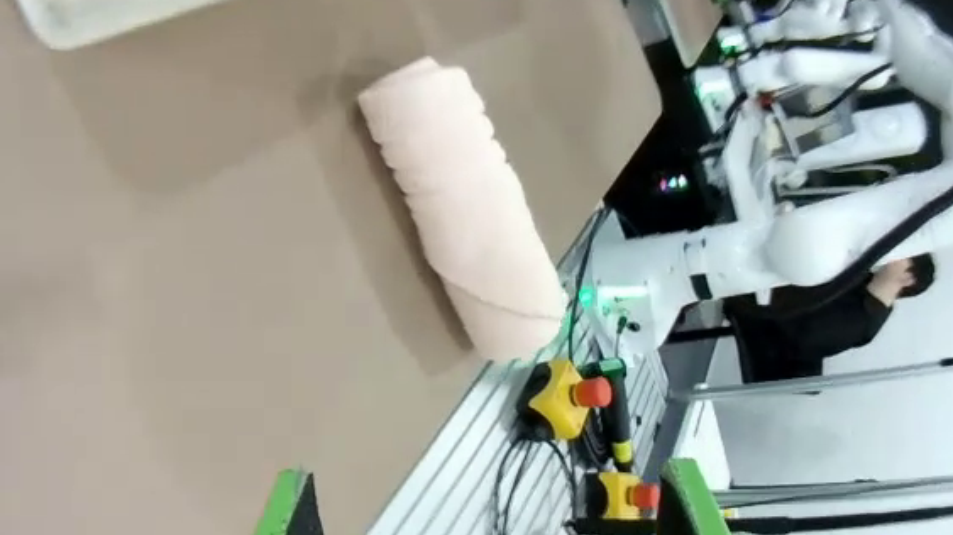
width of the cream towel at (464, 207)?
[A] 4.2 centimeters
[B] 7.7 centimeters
[B]
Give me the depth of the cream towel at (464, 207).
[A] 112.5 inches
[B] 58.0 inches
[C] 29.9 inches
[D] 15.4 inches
[D]
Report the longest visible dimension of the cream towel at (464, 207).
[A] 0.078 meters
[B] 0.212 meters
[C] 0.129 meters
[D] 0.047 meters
[B]
